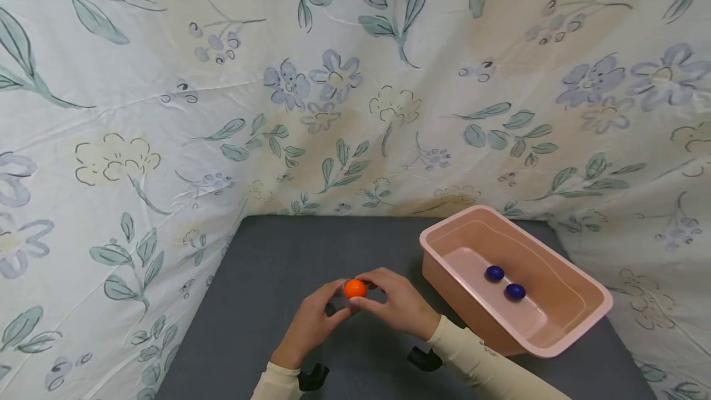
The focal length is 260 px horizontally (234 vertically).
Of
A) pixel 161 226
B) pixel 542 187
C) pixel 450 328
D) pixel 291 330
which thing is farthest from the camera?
pixel 542 187

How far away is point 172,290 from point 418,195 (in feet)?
2.230

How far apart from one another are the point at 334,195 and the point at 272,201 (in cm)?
20.5

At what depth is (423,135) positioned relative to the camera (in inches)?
23.88

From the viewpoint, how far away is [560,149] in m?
0.613

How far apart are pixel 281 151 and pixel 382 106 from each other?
0.274 metres

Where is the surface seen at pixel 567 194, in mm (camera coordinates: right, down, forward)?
(578, -16, 706)

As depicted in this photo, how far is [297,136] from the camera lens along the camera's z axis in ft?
1.987

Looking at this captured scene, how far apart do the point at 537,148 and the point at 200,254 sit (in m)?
0.895

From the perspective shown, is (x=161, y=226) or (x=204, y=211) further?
(x=204, y=211)

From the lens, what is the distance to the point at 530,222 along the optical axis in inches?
33.39

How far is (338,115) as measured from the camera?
0.581 m

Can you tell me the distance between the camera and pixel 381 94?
1.733ft

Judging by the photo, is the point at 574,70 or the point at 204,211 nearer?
the point at 574,70

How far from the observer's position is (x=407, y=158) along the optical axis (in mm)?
659

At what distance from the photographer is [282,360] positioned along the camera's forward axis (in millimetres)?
417

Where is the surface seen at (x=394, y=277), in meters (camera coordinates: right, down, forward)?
(0.070, 0.146, 0.446)

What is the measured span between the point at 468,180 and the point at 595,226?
1.112 ft

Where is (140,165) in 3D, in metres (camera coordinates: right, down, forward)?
(-0.382, -0.069, 0.468)

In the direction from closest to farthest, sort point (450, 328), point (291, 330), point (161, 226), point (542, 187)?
1. point (450, 328)
2. point (291, 330)
3. point (161, 226)
4. point (542, 187)

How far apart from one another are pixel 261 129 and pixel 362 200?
0.362m

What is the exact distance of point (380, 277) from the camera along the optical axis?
0.450 metres

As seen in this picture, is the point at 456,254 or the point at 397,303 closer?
the point at 397,303
